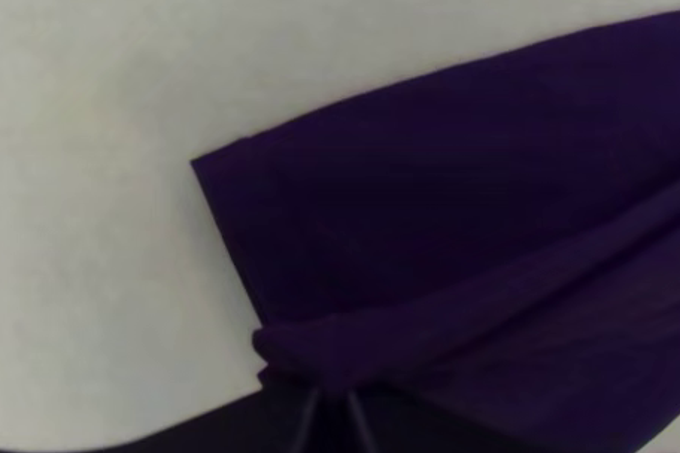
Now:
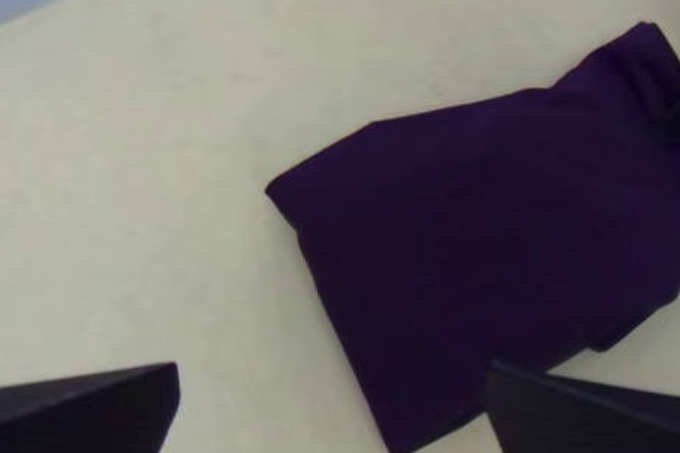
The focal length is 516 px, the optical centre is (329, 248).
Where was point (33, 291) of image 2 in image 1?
[148, 114]
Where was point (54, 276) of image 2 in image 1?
[194, 87]
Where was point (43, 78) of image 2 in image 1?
out of view
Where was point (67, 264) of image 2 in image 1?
[223, 67]
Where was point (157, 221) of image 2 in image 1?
[396, 12]
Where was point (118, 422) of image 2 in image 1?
on the gripper
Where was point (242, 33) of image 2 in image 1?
out of view
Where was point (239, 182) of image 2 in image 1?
out of view
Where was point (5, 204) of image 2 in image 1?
out of view
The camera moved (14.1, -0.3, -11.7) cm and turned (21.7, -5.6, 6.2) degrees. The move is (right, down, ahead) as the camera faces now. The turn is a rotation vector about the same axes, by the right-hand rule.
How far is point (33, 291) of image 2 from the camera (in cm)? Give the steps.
Same point in image 1: (148, 114)
Lens distortion: too large to triangulate
Estimated depth ≈ 28.5 cm
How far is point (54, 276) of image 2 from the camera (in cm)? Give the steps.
Same point in image 1: (194, 87)
Lens distortion: too large to triangulate
Estimated depth ≈ 28.9 cm
